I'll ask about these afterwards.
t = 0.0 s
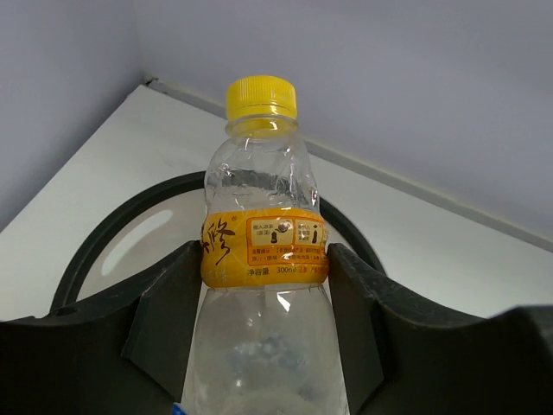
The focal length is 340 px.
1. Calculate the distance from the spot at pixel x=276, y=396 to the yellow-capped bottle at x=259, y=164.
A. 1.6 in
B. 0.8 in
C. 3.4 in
C. 3.4 in
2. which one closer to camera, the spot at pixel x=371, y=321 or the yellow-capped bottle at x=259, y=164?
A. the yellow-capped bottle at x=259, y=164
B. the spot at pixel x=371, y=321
B. the spot at pixel x=371, y=321
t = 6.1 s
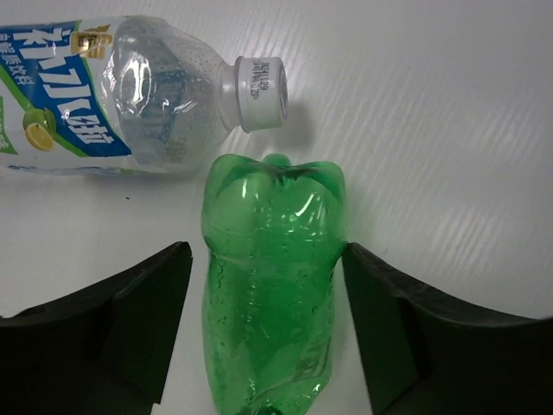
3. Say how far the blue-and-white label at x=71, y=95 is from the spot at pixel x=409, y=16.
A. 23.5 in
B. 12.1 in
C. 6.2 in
C. 6.2 in
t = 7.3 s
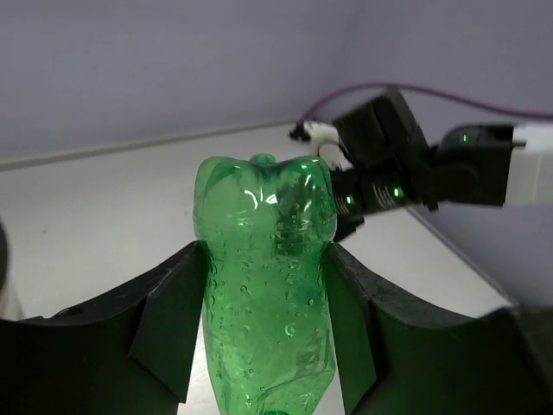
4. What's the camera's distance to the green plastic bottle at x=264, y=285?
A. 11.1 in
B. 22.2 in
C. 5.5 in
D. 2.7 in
C. 5.5 in
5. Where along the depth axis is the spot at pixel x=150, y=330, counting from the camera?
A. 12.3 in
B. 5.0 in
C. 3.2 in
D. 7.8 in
C. 3.2 in
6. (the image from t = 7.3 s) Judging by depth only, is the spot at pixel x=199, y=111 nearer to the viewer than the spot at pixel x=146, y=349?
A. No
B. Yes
A. No
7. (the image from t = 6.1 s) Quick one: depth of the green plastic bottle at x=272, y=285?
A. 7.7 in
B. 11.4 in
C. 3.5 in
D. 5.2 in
D. 5.2 in
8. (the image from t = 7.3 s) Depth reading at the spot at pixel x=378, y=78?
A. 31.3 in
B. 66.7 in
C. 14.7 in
A. 31.3 in
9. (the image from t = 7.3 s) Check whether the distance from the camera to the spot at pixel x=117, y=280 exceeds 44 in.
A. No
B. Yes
A. No
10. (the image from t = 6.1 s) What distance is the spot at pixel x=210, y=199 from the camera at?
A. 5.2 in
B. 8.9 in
A. 5.2 in
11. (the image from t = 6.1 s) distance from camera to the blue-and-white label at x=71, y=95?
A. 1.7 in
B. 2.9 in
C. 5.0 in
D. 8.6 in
C. 5.0 in
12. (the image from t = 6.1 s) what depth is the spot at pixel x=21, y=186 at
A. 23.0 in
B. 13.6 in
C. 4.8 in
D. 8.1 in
D. 8.1 in
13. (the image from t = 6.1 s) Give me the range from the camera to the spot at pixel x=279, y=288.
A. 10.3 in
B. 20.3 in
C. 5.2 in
C. 5.2 in
